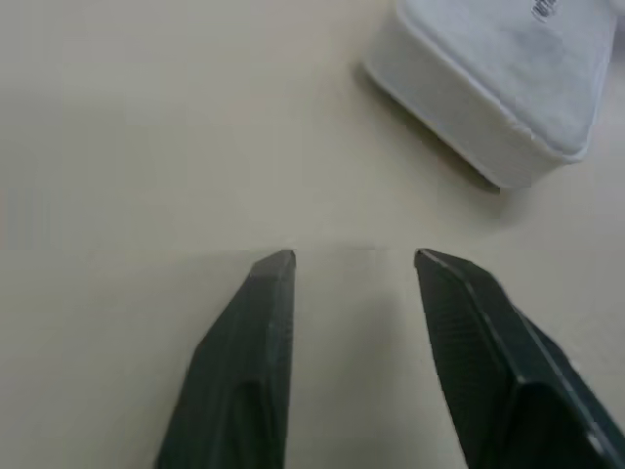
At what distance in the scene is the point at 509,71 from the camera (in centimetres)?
12.6

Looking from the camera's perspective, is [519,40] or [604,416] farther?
[519,40]

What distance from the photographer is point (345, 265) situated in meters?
0.109

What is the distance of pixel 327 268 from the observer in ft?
0.350

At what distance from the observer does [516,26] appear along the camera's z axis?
137mm

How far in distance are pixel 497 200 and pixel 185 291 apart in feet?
0.395

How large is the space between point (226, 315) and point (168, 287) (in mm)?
32

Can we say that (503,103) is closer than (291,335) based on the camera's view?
No

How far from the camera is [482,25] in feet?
0.429

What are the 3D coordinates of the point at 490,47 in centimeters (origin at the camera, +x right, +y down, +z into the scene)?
(6.0, -6.4, 12.8)

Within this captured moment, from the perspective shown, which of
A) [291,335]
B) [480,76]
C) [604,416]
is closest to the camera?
[604,416]

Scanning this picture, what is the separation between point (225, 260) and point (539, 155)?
0.107 m

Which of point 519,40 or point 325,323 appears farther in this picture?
point 519,40

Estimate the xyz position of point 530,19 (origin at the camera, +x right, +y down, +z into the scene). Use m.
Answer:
(0.082, -0.082, 0.143)

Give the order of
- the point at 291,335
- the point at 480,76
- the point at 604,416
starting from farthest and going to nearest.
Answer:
1. the point at 480,76
2. the point at 291,335
3. the point at 604,416

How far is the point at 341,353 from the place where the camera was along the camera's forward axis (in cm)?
9.3

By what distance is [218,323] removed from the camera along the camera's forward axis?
0.218 ft

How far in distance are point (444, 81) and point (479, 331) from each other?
9.4 centimetres

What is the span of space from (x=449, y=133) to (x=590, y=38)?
0.077 m

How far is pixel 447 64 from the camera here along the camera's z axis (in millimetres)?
124

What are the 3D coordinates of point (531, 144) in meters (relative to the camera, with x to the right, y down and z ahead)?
(0.072, -0.030, 0.126)

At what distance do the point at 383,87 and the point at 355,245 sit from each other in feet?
0.227

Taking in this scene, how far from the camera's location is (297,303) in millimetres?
99
